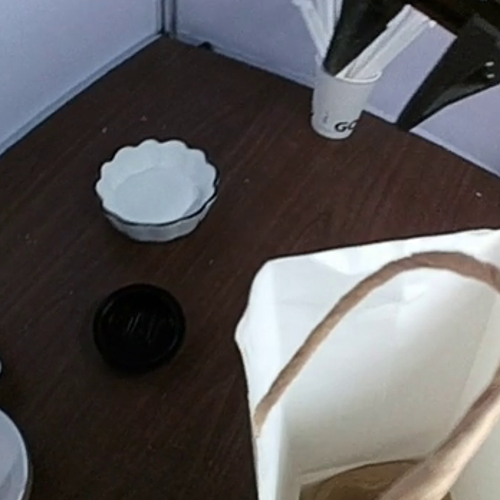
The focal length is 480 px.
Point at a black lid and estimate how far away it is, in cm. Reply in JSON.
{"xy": [140, 326], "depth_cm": 46.3}
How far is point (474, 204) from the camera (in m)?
0.62
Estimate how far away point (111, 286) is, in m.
0.49
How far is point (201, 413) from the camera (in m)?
0.43
